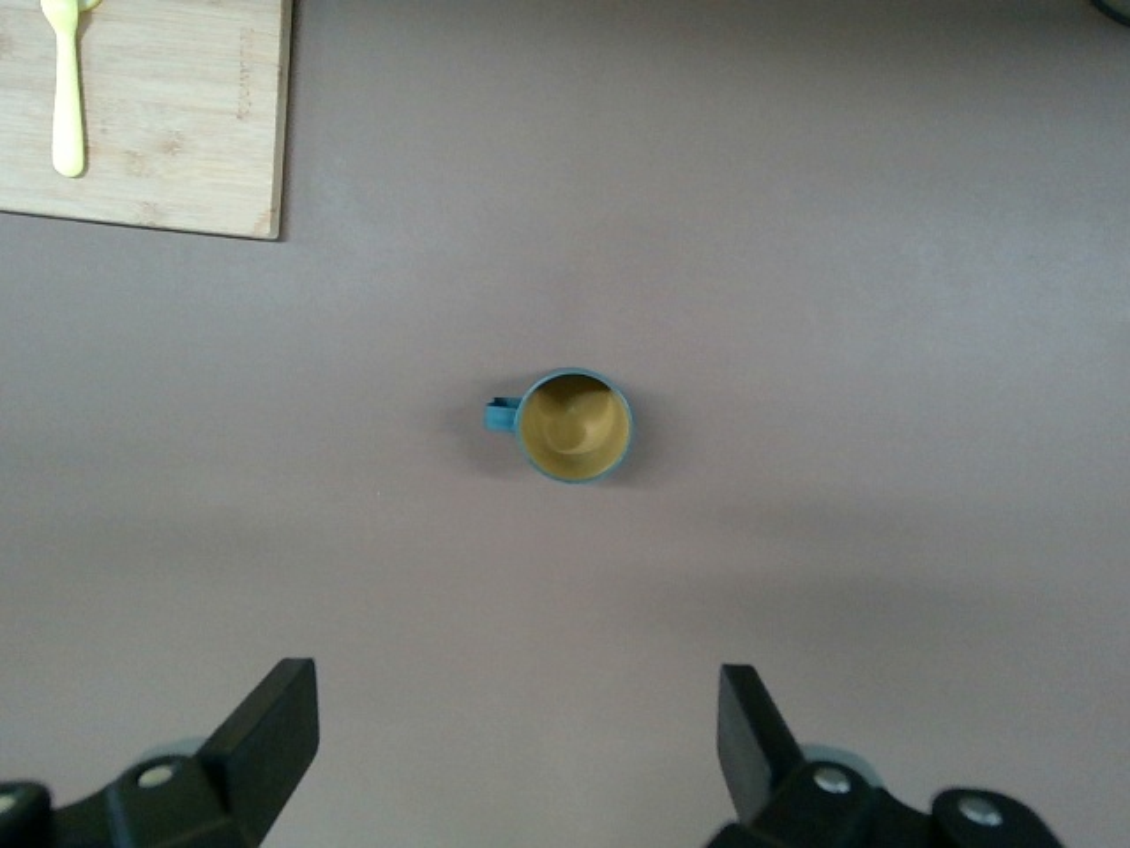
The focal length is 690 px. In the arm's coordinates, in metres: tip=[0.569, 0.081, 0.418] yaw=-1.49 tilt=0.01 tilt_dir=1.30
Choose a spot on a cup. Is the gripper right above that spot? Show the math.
Cup: at (571, 423)
Going straight down, the gripper lands at: (558, 442)
Offset right in the picture ≈ 0.010 m
Offset up in the picture ≈ 0.016 m
Picture right, in the arm's axes = (cos(yaw), sin(yaw)) = (cos(-1.49), sin(-1.49)) = (0.081, -0.997)
Picture up, in the arm's axes = (-sin(yaw), cos(yaw)) = (0.997, 0.081)
Move = offset right * picture right + offset up * picture up = 0.010 * (0.081, -0.997) + 0.016 * (0.997, 0.081) = (0.017, -0.009) m
Goal = tip + move = (0.569, 0.081) + (0.017, -0.009) = (0.586, 0.072) m
Length of the move = sqrt(0.017^2 + (-0.009)^2) = 0.019 m
Lined up (within 0.02 m)? 0.019 < 0.02, so yes
